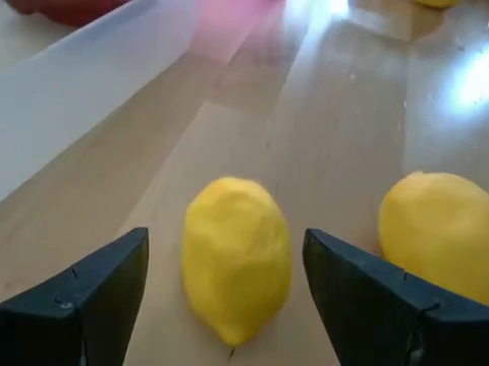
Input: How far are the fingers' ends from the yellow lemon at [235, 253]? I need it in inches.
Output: 0.6 in.
